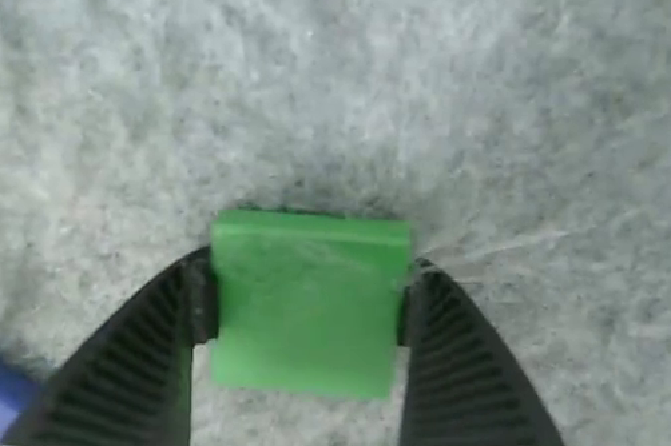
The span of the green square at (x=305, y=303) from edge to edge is three centimetres.
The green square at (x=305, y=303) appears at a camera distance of eleven centimetres.
